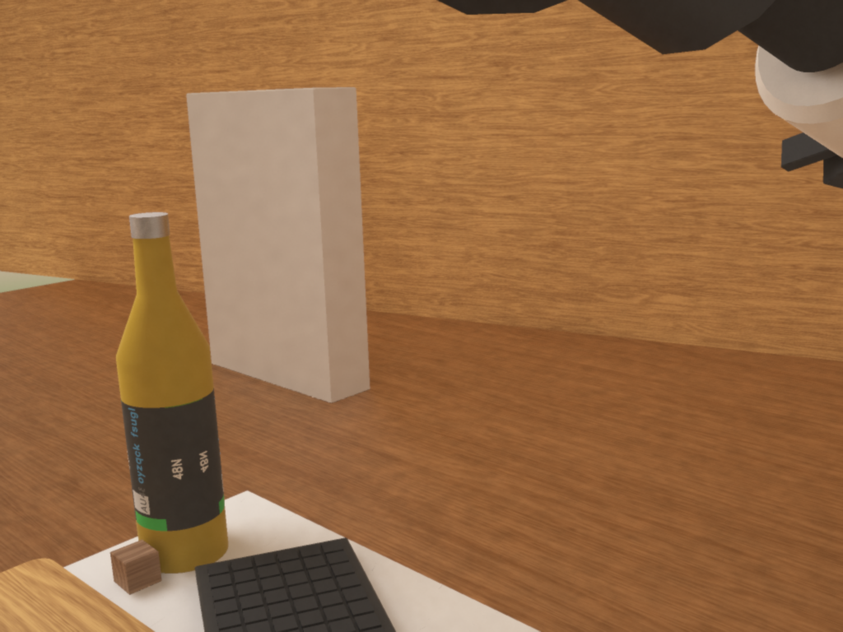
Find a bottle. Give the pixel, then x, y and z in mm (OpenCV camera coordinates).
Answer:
[169, 412], at (-204, 78, 691)

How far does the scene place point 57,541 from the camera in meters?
2.040

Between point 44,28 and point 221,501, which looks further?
point 44,28

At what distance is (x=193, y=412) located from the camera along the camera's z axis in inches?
27.62

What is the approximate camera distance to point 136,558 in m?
0.696

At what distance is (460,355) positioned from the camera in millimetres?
3403

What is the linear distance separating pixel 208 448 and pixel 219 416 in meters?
2.168

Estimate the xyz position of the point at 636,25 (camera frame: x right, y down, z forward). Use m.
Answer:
(0.060, -0.082, 0.239)

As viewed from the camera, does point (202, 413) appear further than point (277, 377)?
No

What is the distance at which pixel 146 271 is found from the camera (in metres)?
0.683

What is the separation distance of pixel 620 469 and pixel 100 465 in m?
1.480

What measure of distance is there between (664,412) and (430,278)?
1.508m

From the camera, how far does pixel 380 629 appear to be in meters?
0.607

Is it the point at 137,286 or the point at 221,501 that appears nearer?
the point at 137,286

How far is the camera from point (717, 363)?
10.557 feet

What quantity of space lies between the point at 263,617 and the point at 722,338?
3.065 meters

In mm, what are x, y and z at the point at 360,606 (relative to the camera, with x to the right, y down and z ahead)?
(-45, 217, 636)

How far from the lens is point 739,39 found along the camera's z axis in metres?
3.112
